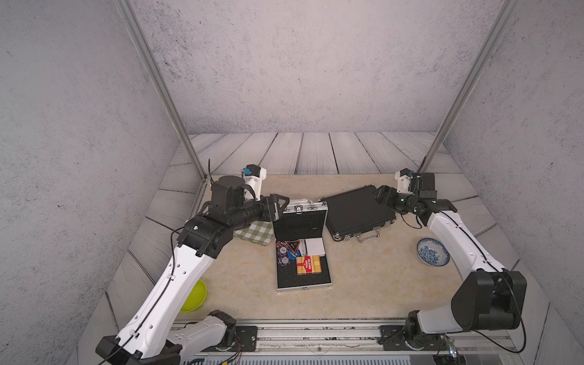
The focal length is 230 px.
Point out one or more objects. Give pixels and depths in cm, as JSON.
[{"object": "aluminium front rail", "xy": [311, 339], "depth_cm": 75.7}]
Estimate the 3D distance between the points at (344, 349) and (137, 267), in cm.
73.2
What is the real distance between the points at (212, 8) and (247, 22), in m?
0.111
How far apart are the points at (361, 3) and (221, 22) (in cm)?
45.3
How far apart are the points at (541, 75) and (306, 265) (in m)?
0.916
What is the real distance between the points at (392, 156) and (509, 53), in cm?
56.3
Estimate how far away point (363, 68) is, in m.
0.865
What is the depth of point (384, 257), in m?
0.938
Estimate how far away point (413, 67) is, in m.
0.863
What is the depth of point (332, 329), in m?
0.775
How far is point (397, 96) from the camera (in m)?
0.948
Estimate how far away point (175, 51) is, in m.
0.815
